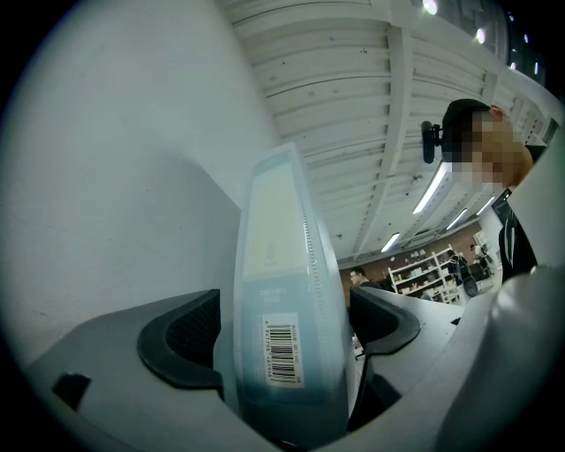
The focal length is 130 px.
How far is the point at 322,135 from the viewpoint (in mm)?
1241

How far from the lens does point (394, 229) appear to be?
307.4 centimetres

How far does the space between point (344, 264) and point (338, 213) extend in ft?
8.60

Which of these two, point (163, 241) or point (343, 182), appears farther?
point (343, 182)

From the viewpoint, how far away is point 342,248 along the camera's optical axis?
151.33 inches

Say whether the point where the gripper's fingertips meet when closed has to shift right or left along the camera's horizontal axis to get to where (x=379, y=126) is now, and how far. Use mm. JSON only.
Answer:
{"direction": "right", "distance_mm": 1050}

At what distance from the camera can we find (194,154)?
0.12 meters

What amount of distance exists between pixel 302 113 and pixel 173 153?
1.42m

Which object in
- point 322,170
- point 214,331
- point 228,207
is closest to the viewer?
point 214,331

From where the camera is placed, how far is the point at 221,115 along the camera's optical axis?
6.98 inches

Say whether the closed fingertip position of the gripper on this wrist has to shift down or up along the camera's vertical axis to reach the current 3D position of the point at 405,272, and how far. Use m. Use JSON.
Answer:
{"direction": "down", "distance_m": 1.392}

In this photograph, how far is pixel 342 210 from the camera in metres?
2.34

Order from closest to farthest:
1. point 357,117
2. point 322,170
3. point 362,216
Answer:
point 357,117, point 322,170, point 362,216

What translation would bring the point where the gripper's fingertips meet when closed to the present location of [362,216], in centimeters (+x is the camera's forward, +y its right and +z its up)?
(244.6, 162.3, 24.7)

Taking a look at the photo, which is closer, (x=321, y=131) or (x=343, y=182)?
(x=321, y=131)

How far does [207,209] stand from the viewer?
12.6 centimetres

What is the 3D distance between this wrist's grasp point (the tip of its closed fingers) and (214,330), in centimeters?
6.9

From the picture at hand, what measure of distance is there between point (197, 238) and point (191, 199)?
0.120 ft

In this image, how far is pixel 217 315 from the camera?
0.235 ft

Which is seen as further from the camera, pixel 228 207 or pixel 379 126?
pixel 379 126

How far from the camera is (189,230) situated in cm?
9.8

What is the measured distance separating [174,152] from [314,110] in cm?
145.5

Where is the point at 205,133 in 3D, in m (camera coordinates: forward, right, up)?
(0.134, -0.100, 0.117)

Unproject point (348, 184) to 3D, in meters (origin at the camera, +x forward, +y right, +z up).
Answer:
(1.819, 0.947, 0.623)

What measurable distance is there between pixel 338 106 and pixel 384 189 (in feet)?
4.24

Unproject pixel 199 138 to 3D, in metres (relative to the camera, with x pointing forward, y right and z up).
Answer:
(0.124, -0.099, 0.103)

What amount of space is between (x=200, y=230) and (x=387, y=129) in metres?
1.93
